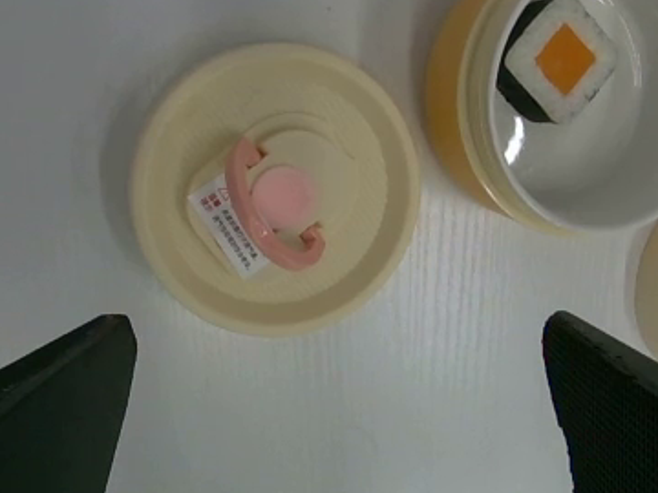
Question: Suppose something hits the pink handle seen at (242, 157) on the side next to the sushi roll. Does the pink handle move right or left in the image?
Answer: left

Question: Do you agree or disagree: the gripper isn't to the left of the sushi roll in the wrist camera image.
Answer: disagree

